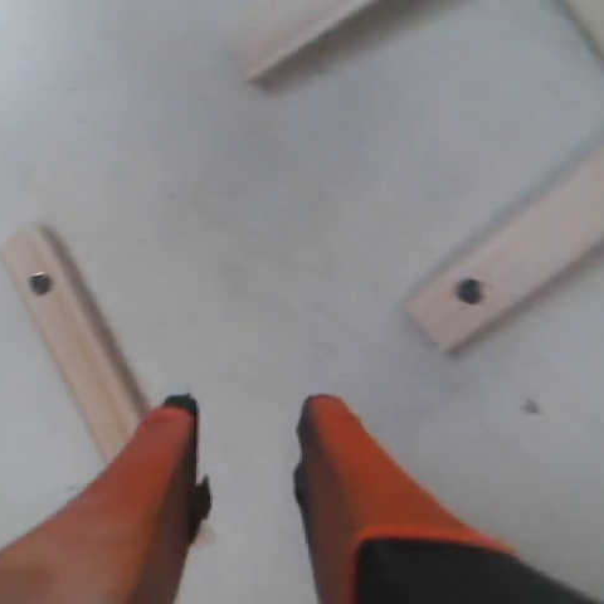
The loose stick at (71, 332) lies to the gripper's left.
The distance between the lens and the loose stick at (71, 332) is 210 mm.
